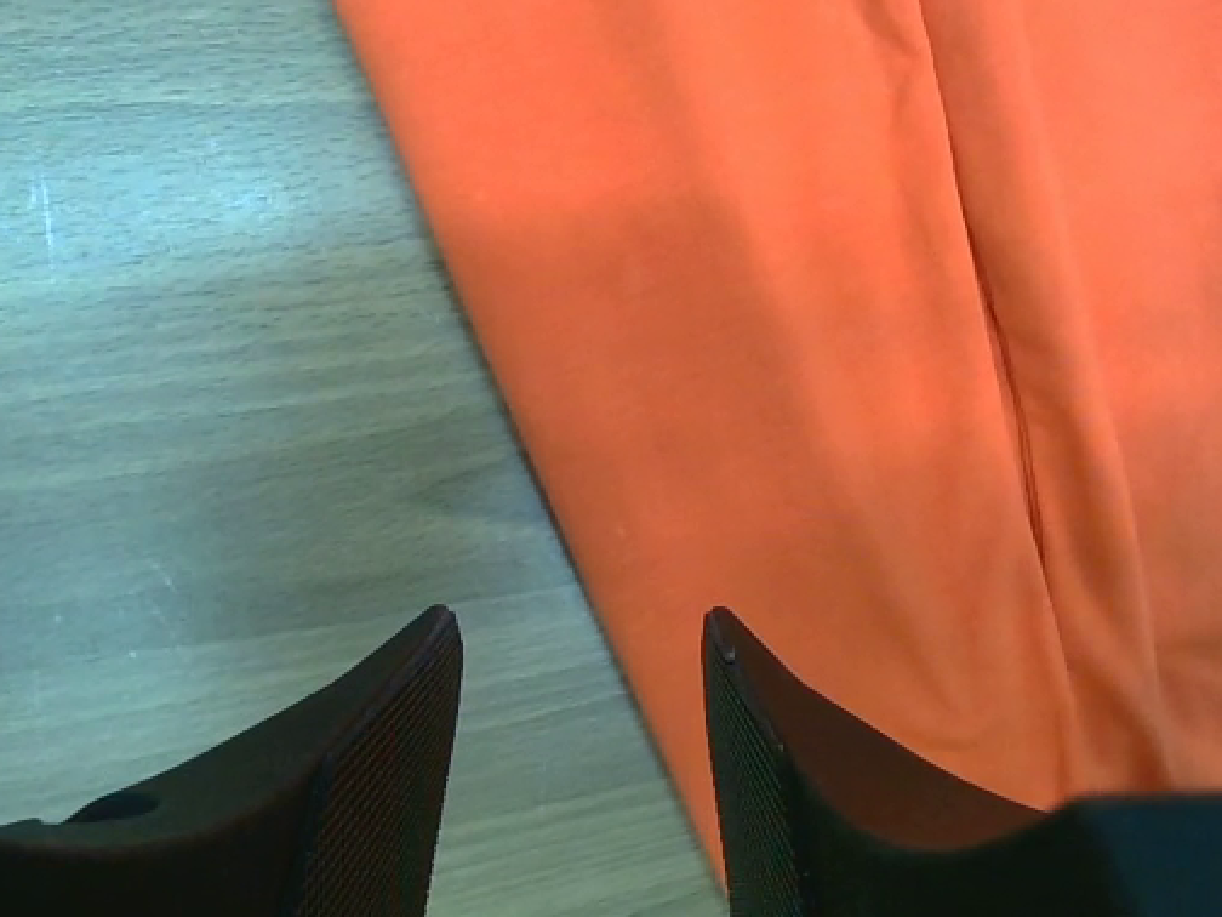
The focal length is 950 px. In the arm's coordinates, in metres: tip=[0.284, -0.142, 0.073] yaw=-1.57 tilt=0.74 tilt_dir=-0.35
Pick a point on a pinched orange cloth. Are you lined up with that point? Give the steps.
Pinched orange cloth: at (876, 246)
Going straight down, the gripper lands at: (503, 531)
Gap right in the picture ~ 0.088 m
Gap up in the picture ~ 0.062 m
Picture right, in the arm's axes = (cos(yaw), sin(yaw)) = (cos(-1.57), sin(-1.57)) = (0.001, -1.000)
Picture up, in the arm's axes = (-sin(yaw), cos(yaw)) = (1.000, 0.001)
Move = gap right * picture right + gap up * picture up = 0.088 * (0.001, -1.000) + 0.062 * (1.000, 0.001) = (0.062, -0.088) m
Target = tip + move = (0.284, -0.142) + (0.062, -0.088) = (0.346, -0.230) m
Distance to move = sqrt(0.062**2 + (-0.088)**2) = 0.108 m
Lined up (within 0.02 m)? 0.108 >= 0.02, so no
